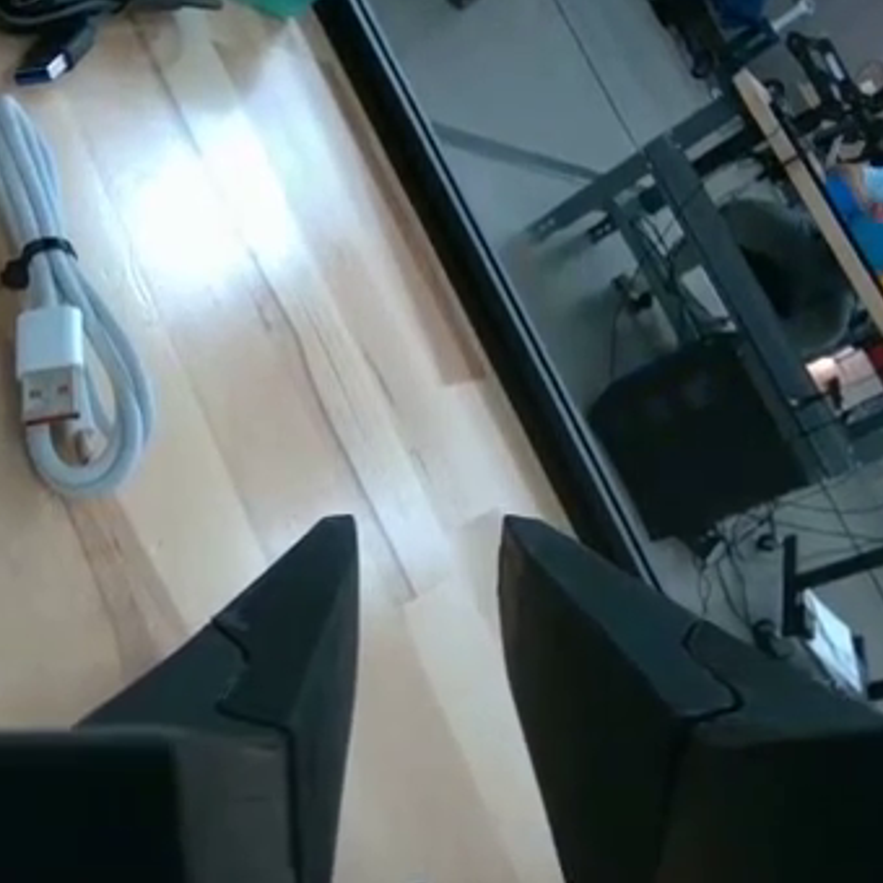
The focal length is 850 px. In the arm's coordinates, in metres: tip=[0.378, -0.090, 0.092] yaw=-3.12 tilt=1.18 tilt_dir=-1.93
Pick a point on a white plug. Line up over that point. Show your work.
White plug: pixel (48, 328)
Going straight down, the gripper lands at: (60, 749)
Error right in the picture ≈ -0.034 m
Error up in the picture ≈ 0.080 m
Picture right, in the arm's axes = (cos(yaw), sin(yaw)) = (cos(-3.12), sin(-3.12)) = (-1.000, -0.022)
Picture up, in the arm's axes = (-sin(yaw), cos(yaw)) = (0.022, -1.000)
Move = error right * picture right + error up * picture up = -0.034 * (-1.000, -0.022) + 0.080 * (0.022, -1.000) = (0.036, -0.079) m
New position = tip + move = (0.378, -0.090) + (0.036, -0.079) = (0.414, -0.169) m
Distance to move = sqrt(0.036^2 + (-0.079)^2) = 0.087 m
Lined up already (within 0.02 m)? 0.087 >= 0.02, so no
